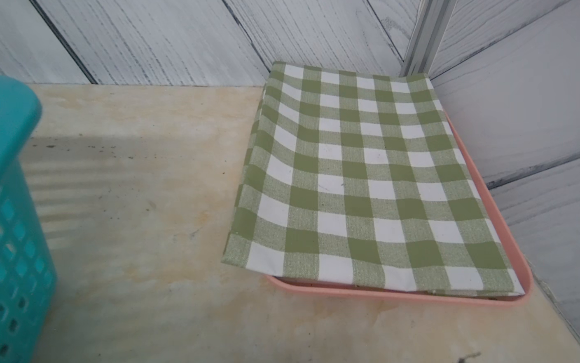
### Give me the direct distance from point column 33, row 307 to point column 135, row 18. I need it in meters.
0.283

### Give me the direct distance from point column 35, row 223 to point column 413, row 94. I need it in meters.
0.379

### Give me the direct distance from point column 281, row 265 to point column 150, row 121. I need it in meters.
0.213

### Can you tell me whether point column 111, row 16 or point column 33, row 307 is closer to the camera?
point column 33, row 307

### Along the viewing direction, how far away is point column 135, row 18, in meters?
0.331

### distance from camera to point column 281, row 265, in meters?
0.181

